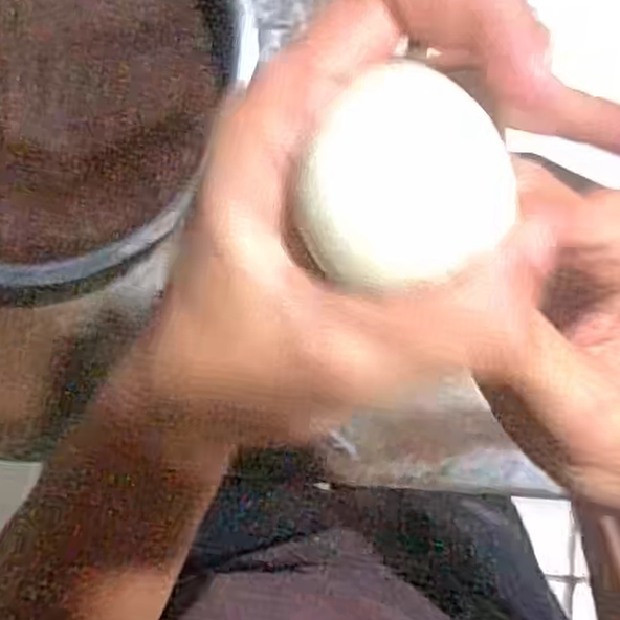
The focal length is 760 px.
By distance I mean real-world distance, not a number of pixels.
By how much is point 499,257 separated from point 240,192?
5.9 centimetres

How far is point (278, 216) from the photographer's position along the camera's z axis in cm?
17.3

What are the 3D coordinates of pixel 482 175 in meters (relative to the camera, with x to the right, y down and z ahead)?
(0.036, -0.029, 0.161)

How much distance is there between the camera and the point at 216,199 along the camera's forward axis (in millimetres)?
177

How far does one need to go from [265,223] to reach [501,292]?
5.4cm

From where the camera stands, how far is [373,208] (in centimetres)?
15.9

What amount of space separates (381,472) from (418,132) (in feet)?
1.89

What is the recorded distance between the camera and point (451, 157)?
0.528 feet

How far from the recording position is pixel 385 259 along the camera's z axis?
161 millimetres

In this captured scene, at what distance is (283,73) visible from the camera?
0.547 feet

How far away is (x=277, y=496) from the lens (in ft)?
1.68

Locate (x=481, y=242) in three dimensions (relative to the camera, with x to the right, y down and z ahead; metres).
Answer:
(0.035, -0.015, 0.162)

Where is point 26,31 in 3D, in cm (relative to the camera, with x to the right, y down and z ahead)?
(-24.1, -23.7, 61.1)

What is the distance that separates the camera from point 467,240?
16.1cm

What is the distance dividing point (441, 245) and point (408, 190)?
13 mm

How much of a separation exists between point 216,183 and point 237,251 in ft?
0.06

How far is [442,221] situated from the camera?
16.1 cm
